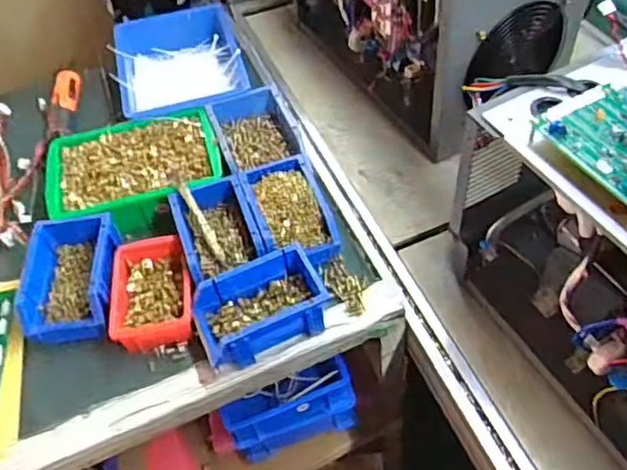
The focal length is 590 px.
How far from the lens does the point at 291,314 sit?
71.4 centimetres

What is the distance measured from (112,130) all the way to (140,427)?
47.4 cm

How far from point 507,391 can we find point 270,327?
0.303 meters

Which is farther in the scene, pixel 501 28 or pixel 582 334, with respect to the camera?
pixel 501 28

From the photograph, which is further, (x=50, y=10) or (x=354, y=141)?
(x=50, y=10)

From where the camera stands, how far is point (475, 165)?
2.309 feet

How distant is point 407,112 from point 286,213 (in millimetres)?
363

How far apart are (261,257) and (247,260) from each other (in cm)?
2.9

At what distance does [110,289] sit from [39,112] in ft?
1.612

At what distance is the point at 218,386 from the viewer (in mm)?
741

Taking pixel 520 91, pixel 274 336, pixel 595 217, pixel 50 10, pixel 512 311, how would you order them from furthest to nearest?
1. pixel 50 10
2. pixel 512 311
3. pixel 274 336
4. pixel 520 91
5. pixel 595 217

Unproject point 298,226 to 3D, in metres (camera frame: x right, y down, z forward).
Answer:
(-0.019, -0.012, 0.820)

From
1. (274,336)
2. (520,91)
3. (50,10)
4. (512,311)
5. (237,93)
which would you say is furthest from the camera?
(50,10)

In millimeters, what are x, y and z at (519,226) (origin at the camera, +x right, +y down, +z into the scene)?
(324, -13, 896)

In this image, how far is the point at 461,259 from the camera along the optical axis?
82.1 cm

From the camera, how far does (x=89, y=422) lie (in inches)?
28.71

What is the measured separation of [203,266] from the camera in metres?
0.827

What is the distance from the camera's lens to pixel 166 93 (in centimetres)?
108.6

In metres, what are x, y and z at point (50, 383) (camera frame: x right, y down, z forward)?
(-0.333, 0.189, 0.789)

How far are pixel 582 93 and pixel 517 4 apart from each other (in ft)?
0.884

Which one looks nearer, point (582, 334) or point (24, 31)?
point (582, 334)

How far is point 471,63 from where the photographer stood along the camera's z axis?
2.725ft

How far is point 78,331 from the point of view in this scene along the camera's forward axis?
771 millimetres
